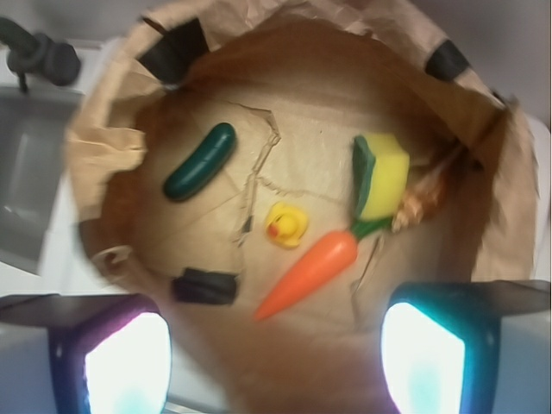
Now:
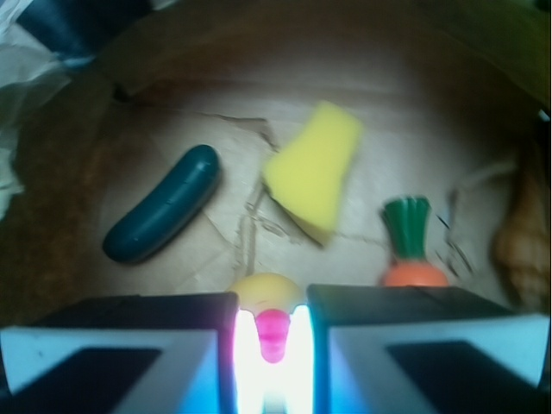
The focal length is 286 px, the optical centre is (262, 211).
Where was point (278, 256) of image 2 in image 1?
[269, 202]
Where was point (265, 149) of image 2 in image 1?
[268, 131]
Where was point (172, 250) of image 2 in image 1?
[202, 192]
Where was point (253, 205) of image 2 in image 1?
[257, 168]
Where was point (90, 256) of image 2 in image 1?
[147, 191]
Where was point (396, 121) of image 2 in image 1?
[359, 120]
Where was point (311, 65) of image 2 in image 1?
[305, 75]
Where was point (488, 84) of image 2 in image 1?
[422, 102]
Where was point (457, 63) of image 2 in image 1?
[402, 86]
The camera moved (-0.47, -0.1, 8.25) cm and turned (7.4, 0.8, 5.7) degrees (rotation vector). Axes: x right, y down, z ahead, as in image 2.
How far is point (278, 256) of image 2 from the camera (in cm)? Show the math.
Same point in image 1: (269, 202)
Lens distortion: small
Without the rotation = (269, 202) rotated by (-7.4, -0.8, -5.7) degrees = (266, 239)
Parallax in y = 239 - 256 = -17 px
Pixels from centre = 239 - 211 = 28 px
Depth = (focal length × move down - pixels from centre × move ahead) / parallax = (286 × (-0.1) - 28 × 8.25) / (-17) = (-28.6 - 231) / (-17) = -259.6 / (-17) = 15.3 cm
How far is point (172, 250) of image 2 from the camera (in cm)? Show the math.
Same point in image 1: (202, 192)
Lens distortion: small
Without the rotation = (202, 192) rotated by (-7.4, -0.8, -5.7) degrees = (198, 235)
Parallax in x = 198 - 172 = 26 px
Pixels from centre = 198 - 262 = -64 px
Depth = (focal length × move right - pixels from centre × move ahead) / parallax = (286 × (-0.47) - (-64) × 8.25) / 26 = (-134.42 - (-528)) / 26 = 393.58 / 26 = 15.1 cm
